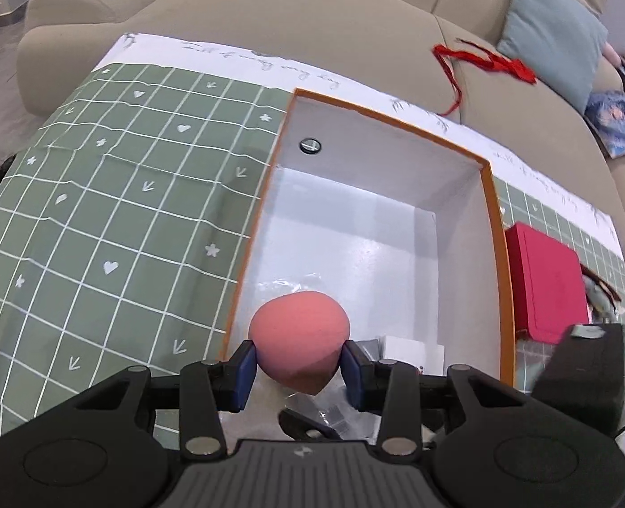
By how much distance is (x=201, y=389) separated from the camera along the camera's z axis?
0.083 m

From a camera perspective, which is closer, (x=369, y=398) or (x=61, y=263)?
(x=369, y=398)

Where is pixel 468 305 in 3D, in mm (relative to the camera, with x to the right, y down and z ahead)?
(153, 49, 301)

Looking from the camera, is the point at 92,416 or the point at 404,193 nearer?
the point at 92,416

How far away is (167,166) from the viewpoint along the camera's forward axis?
0.339 m

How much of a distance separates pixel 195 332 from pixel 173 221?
0.114 meters

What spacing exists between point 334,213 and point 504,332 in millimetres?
215

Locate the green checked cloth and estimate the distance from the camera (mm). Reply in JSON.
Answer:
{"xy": [99, 220], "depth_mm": 293}

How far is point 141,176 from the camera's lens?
1.068 feet

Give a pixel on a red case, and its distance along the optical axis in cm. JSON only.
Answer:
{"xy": [546, 293], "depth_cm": 25.3}

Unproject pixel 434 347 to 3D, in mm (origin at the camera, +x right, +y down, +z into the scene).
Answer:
(125, 94, 313)

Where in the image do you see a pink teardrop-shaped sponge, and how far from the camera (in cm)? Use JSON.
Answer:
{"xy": [298, 345], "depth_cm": 13.9}

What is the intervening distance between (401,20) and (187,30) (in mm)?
536

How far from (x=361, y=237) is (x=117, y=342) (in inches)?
10.58

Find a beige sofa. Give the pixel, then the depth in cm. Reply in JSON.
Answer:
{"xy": [301, 28], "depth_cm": 55.5}

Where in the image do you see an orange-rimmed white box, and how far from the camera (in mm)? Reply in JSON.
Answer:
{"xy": [495, 256], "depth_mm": 274}

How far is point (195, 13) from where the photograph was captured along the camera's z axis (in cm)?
51.9

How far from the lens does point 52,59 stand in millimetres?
459

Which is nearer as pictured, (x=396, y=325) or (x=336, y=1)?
(x=396, y=325)

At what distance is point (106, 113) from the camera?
0.352 meters

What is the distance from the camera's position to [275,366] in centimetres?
14.0

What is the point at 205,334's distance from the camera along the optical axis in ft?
0.908
